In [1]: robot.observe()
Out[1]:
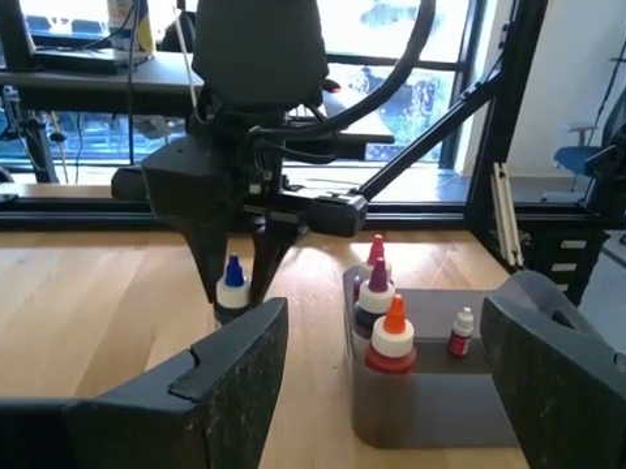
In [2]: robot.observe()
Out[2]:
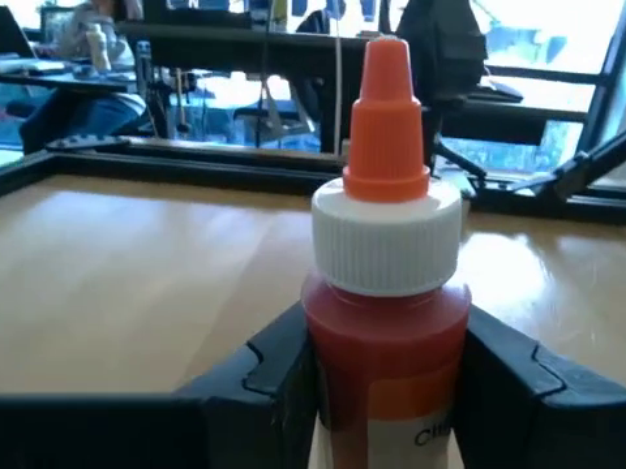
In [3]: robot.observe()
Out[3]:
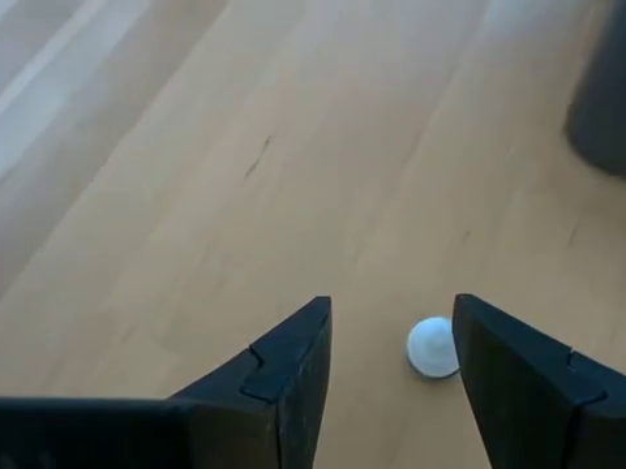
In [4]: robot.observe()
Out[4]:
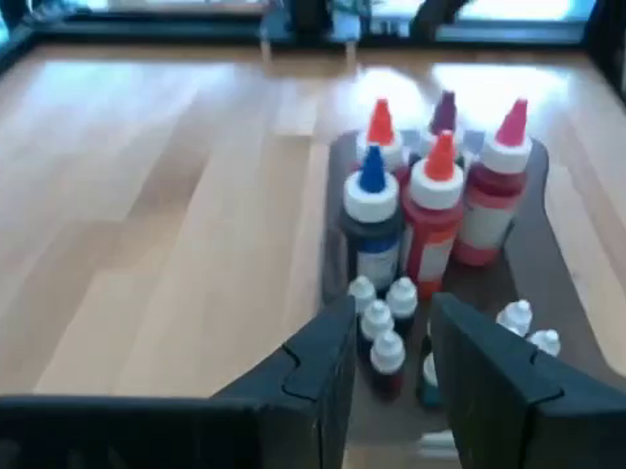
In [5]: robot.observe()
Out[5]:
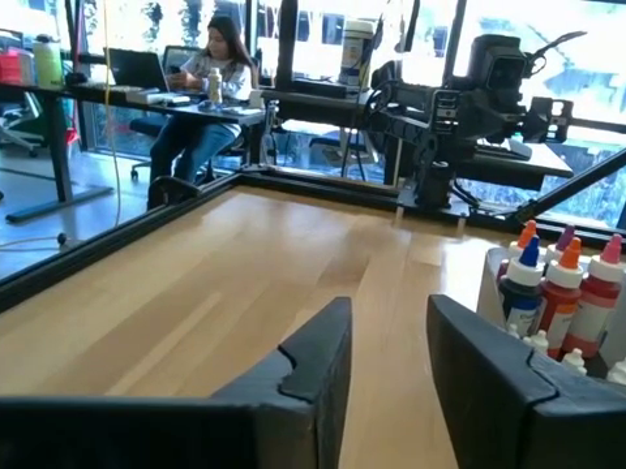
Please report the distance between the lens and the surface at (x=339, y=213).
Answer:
About 0.708 m
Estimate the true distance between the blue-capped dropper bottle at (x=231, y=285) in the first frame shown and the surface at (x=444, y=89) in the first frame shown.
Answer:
About 2.927 m
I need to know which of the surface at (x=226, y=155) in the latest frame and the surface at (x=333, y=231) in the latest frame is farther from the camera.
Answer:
The surface at (x=226, y=155) in the latest frame
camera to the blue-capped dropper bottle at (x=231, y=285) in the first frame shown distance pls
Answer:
About 0.249 m
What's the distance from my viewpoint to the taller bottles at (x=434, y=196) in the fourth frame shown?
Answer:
About 0.218 m
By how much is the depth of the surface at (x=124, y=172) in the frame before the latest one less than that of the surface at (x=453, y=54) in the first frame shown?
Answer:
2.326 m
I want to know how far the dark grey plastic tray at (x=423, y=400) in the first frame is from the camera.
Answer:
About 0.279 m
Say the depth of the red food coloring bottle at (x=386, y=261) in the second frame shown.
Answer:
About 0.068 m
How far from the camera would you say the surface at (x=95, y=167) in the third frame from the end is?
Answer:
About 0.220 m
